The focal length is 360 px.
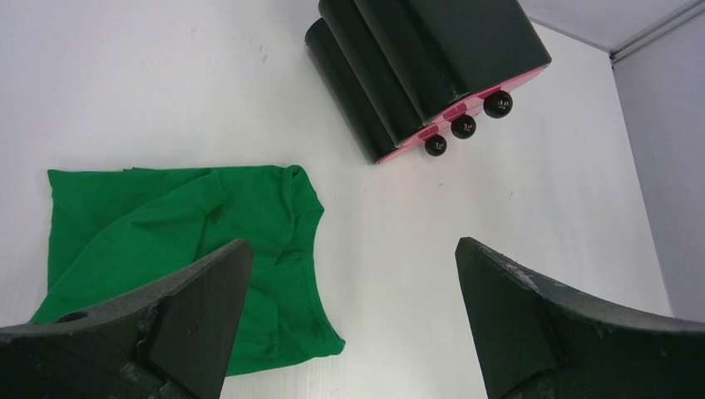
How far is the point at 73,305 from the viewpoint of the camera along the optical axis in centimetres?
27.4

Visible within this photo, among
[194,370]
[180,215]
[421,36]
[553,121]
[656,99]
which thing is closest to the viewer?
[194,370]

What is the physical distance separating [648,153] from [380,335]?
29.66 inches

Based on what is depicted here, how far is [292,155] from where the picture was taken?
0.441 m

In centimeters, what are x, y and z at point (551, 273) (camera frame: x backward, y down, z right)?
(-56.5, 11.6, 30.6)

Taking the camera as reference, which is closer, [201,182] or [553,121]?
[201,182]

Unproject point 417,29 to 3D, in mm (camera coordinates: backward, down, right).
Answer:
(-341, -163, 57)

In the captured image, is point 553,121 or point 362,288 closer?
point 362,288

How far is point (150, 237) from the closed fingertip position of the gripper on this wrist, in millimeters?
234

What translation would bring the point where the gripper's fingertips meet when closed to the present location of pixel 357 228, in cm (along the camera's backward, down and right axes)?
(-30.2, 1.6, 0.2)

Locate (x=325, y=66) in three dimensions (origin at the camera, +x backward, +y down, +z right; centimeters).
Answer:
(-46.6, -17.4, -4.2)

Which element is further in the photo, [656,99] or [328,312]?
[656,99]

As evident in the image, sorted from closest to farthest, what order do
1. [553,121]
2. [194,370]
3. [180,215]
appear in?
[194,370], [180,215], [553,121]

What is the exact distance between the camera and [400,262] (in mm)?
463

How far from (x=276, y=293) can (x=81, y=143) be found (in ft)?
0.806

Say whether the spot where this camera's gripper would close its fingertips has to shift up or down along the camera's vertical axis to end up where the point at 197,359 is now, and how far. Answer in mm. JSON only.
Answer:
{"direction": "down", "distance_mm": 25}

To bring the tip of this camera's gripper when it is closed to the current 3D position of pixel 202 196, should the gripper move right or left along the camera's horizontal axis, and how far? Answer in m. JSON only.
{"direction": "left", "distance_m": 0.138}

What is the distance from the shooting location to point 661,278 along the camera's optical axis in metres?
0.678

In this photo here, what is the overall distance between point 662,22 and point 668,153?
0.943ft

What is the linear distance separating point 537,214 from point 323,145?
372mm

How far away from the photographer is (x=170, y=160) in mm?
383

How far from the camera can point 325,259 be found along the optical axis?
0.424 metres

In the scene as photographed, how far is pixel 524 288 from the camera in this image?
91mm

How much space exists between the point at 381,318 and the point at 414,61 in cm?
29.1

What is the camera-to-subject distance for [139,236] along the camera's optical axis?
297mm

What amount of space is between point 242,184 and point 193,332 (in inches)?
12.35

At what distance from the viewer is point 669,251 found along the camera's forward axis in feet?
2.420
